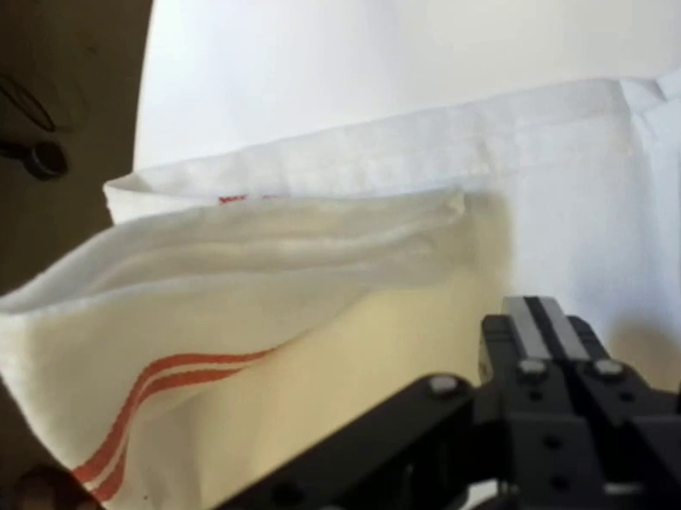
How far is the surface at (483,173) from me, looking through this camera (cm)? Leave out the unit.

20.5

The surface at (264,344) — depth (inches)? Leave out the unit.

8.2

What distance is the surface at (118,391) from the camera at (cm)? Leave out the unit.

18.1

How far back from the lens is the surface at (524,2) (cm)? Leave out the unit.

19.4

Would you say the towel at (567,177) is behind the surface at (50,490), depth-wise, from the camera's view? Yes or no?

No.

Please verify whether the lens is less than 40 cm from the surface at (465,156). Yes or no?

Yes.

